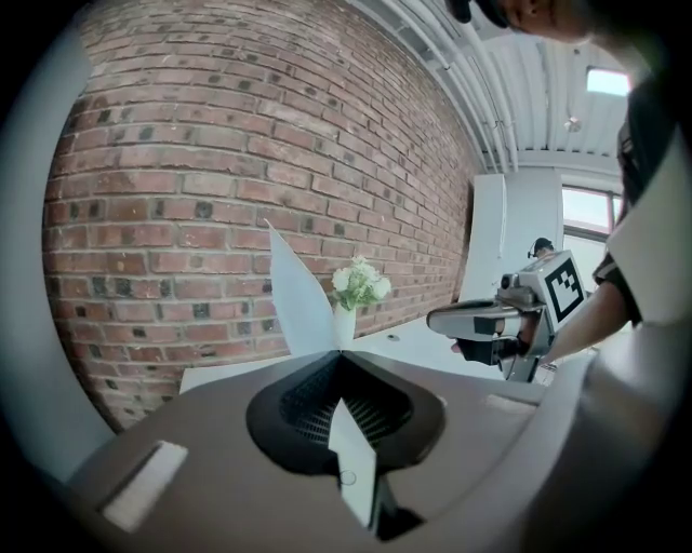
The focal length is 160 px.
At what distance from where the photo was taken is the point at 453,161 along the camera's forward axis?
3.087 ft

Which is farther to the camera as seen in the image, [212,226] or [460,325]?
[212,226]

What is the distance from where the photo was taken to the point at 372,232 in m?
0.584

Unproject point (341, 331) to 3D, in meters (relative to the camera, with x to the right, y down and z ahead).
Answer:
(-0.006, 0.176, 0.478)

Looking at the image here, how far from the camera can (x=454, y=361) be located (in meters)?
0.526

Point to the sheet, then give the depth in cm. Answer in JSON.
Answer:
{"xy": [300, 304], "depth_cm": 12.7}

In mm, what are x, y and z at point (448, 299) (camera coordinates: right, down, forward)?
(933, 235, 1291)

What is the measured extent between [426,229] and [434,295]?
0.498 metres

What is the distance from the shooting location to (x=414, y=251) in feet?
2.570

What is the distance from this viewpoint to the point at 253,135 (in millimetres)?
296

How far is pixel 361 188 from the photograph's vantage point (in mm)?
517

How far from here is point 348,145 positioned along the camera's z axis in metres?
0.449

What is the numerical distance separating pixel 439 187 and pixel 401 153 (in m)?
0.414

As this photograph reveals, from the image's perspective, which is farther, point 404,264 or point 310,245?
point 404,264

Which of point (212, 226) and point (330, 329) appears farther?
point (212, 226)

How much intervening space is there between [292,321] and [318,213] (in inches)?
15.22

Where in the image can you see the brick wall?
(195, 161)

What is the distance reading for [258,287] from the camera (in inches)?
15.46

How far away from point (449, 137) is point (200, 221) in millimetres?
1534
